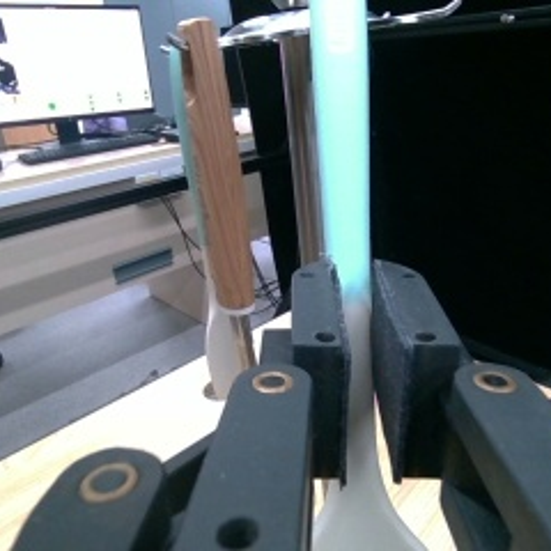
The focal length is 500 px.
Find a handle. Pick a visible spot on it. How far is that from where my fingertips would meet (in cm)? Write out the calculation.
Where the fingertips would meet: pixel (343, 308), depth ≈ 11.4 cm
Handle: pixel (205, 74), depth ≈ 18.2 cm
Forward = object depth − fingertip depth = 18.2 − 11.4 = 6.8 cm
Right of the fingertips ≈ -4.5 cm
Down from the fingertips ≈ -8.1 cm
Distance = √(forward² + right² + down²) = √(6.8² + (-4.5)² + (-8.1)²) = 11.5 cm
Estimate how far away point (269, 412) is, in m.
0.07
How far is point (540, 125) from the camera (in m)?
1.01
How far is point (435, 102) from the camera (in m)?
1.18
